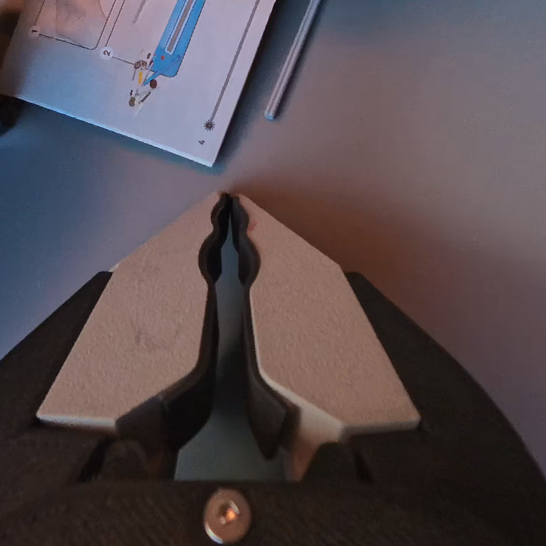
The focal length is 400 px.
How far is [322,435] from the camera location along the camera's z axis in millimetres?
69

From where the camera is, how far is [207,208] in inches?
4.59

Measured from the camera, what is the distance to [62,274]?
0.15 metres

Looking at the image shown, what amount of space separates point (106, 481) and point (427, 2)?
20.0 cm

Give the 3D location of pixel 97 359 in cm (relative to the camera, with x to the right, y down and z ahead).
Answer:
(-3.3, 1.6, 7.3)

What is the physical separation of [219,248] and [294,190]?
0.169ft

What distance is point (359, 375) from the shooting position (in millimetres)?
76

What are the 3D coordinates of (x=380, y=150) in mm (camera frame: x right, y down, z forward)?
(41, -48, 157)

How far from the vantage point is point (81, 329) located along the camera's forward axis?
7.8 cm

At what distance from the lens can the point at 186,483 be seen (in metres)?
0.06

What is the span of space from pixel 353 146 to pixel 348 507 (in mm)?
131

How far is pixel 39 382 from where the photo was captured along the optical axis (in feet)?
0.22

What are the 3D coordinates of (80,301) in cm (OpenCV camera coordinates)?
(-4.2, 0.6, 8.4)

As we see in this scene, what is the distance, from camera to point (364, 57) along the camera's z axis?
16.2cm

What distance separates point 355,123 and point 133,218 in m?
0.10

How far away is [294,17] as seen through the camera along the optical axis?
0.16 m
